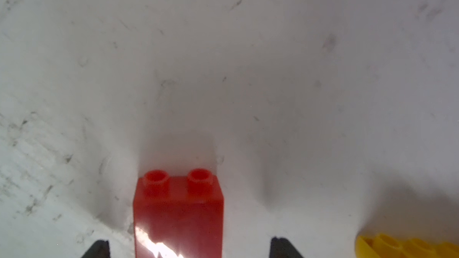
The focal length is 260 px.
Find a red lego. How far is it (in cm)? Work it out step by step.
Position in the image: (178, 203)
Endpoints: (134, 234), (222, 230)
Apparent span = √((222 - 134)² + (234 - 230)²) = 88 px
True span ≈ 3.1 cm
Depth = focal length · true span / apparent span = 260 · 3.1 / 88 = 9.2 cm
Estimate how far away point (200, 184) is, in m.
0.092
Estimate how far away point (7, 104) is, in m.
0.091
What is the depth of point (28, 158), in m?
0.096
